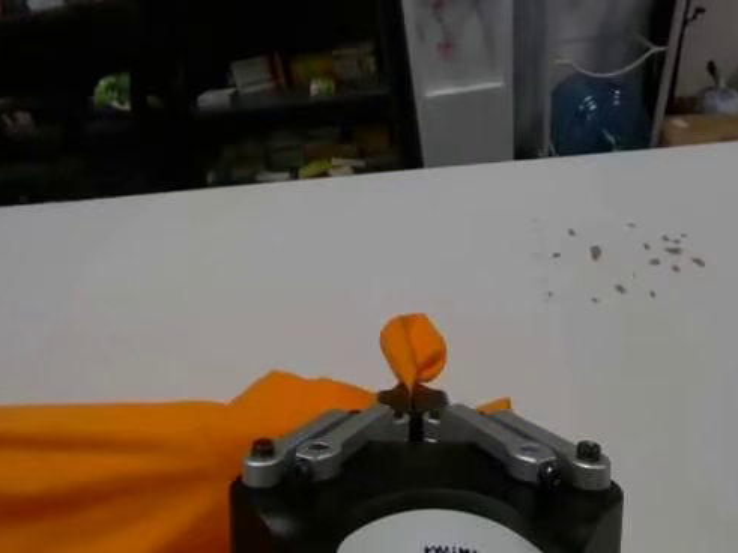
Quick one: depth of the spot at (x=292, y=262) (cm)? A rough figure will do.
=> roughly 44 centimeters
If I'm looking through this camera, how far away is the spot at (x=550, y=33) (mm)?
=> roughly 1634 millimeters
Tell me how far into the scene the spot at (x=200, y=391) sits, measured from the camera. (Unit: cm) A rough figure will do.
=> roughly 35 centimeters
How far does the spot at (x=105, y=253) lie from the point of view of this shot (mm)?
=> roughly 520 millimeters
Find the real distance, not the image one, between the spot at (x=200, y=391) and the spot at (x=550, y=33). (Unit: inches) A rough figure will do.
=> roughly 68 inches
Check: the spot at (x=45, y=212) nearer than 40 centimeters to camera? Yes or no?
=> no
